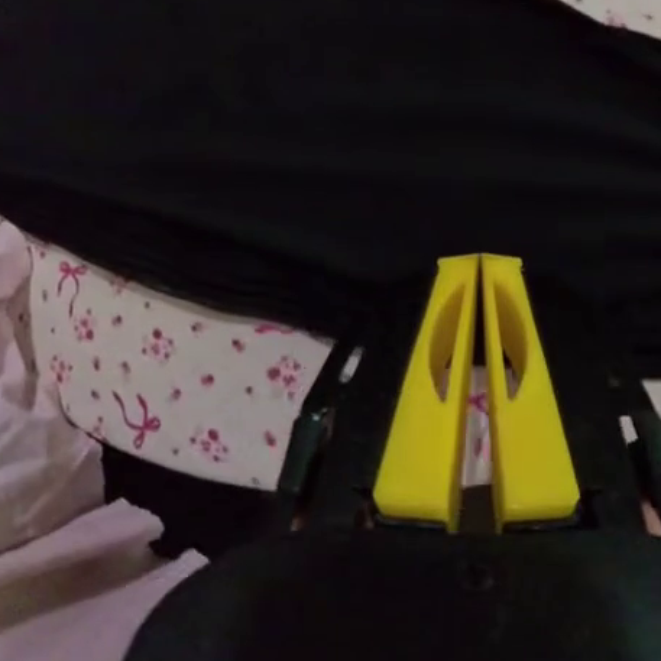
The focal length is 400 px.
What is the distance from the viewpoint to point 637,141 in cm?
16.5

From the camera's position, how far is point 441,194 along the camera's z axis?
0.646ft

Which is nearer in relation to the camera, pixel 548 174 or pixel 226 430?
pixel 548 174

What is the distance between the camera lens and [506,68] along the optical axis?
18.4 cm

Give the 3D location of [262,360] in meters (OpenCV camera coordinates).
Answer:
(-0.037, 0.017, 0.227)

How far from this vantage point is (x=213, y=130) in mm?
231

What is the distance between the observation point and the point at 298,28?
21.9 centimetres

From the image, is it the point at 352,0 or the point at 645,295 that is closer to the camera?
the point at 645,295

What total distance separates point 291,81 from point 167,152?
90 millimetres

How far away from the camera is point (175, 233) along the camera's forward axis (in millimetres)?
240

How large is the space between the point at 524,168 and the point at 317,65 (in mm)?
139

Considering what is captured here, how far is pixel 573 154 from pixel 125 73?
0.316 metres

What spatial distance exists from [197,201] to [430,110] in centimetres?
14.5

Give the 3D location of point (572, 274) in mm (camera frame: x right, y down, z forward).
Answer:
(123, -27, 182)

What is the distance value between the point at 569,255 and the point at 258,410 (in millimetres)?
187

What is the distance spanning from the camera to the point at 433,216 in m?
0.198

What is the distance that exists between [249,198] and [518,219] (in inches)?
5.85

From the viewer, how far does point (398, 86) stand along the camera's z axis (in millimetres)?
202

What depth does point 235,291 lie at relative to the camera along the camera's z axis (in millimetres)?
229

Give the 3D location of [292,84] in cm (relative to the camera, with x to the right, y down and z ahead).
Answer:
(-3.1, -14.2, 21.8)
